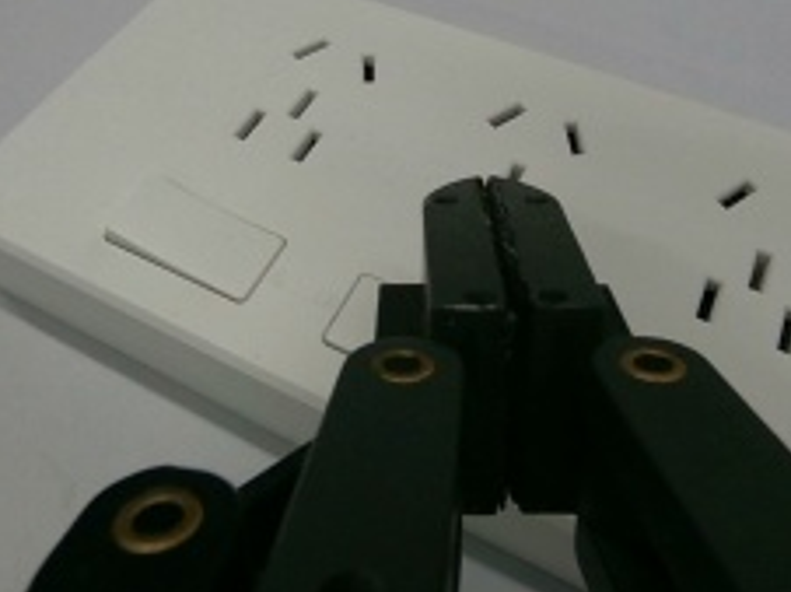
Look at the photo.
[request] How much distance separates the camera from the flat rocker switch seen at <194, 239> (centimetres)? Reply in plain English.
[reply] From the lens, the flat rocker switch seen at <194, 239> is about 12.9 cm away.
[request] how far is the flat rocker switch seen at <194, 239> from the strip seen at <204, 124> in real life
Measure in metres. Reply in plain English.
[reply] Measured in 3D, the distance from the strip seen at <204, 124> to the flat rocker switch seen at <194, 239> is 0.028 m.
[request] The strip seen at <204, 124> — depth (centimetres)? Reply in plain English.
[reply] In camera coordinates, the strip seen at <204, 124> has a depth of 14.6 cm.
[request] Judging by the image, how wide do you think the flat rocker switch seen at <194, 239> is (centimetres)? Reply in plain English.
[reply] The real-world width of the flat rocker switch seen at <194, 239> is close to 1.4 cm.
